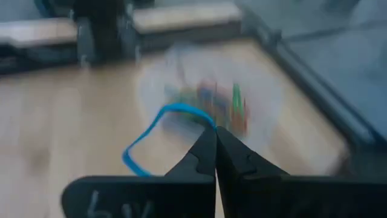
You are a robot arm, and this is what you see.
Check whether the distance from the camera to the surface at 42,114 is below 20 centimeters. Reply YES or NO.
=> NO
What's farther from the viewpoint: the surface at 307,123 or the surface at 363,106?
=> The surface at 363,106.
Give me the range from the camera to the surface at 301,52.
=> The surface at 301,52 sits about 200.1 centimeters away.
How far away from the viewer does the surface at 313,130 sit?
=> 36.0 centimeters or so.
